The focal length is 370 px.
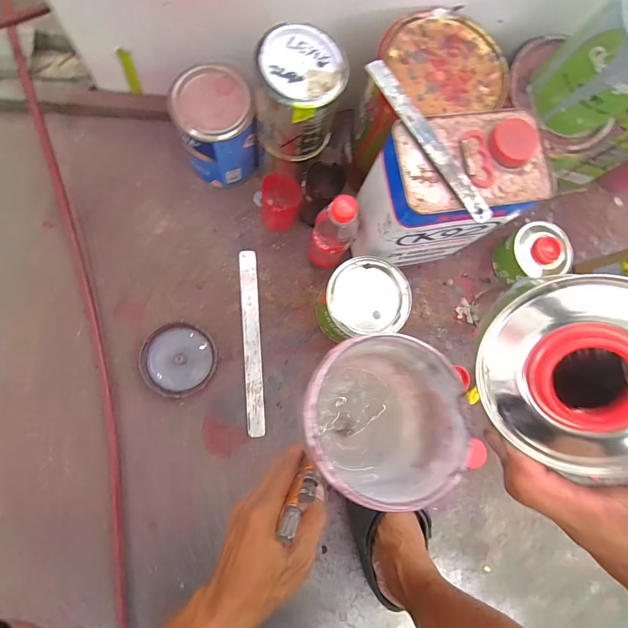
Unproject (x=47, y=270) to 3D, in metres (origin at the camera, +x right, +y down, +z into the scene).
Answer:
(-0.393, -0.064, 0.548)

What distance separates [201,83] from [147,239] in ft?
0.758

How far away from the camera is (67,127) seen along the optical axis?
1.898 ft

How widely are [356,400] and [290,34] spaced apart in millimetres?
403

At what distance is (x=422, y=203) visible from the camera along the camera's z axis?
1.226 ft

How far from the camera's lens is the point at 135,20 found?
0.462m

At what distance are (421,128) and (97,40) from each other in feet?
1.438

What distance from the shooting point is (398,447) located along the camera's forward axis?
0.966ft

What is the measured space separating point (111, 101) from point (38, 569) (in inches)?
27.40

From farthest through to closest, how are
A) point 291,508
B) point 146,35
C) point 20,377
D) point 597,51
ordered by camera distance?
point 20,377
point 146,35
point 597,51
point 291,508

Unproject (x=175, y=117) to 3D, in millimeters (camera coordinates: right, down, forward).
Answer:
(-175, -248, 468)

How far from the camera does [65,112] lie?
1.873ft

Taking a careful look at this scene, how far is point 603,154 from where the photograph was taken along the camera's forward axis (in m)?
0.602

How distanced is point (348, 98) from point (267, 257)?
285 mm

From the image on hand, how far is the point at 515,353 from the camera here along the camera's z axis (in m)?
0.205

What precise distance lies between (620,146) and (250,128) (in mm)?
562

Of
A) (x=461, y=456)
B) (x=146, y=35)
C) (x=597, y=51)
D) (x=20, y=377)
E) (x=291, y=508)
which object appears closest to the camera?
(x=461, y=456)

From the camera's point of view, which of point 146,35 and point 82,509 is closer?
point 146,35

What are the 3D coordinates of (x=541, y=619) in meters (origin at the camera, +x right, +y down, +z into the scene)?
(0.358, 0.480, 0.583)

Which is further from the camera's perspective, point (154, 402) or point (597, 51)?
point (154, 402)

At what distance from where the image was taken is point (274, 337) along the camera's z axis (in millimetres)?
580

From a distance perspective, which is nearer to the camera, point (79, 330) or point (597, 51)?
point (597, 51)

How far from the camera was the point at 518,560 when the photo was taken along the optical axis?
59.1 centimetres
